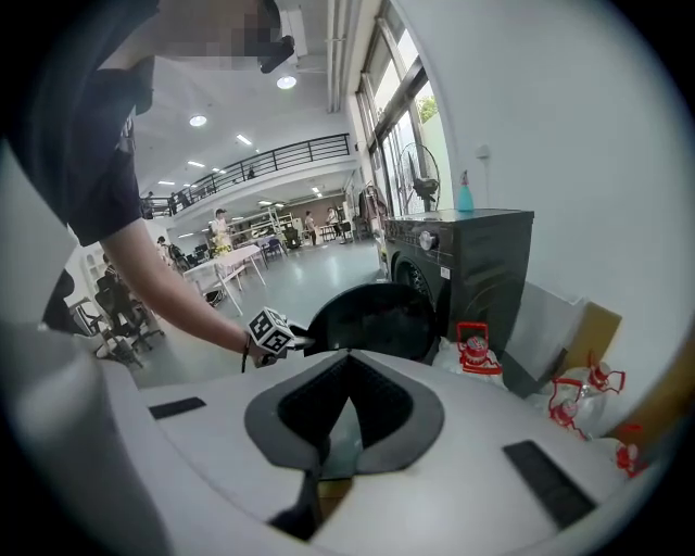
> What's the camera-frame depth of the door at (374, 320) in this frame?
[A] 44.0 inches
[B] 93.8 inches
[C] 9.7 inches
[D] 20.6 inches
D
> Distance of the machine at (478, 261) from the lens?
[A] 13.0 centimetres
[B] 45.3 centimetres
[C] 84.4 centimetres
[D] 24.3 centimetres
B
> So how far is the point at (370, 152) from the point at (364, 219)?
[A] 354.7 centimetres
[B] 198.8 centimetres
B
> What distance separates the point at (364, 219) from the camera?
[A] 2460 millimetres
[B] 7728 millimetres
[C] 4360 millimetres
C
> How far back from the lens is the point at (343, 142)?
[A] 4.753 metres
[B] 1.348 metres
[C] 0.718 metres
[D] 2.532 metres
A
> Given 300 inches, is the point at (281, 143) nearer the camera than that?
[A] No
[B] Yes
B
